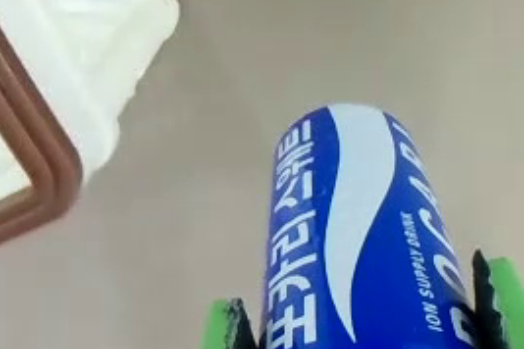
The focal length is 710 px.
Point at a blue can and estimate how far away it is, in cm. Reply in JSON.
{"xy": [366, 306], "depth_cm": 12.4}
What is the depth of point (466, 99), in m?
0.42
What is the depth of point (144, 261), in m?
0.46
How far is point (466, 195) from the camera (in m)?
0.45
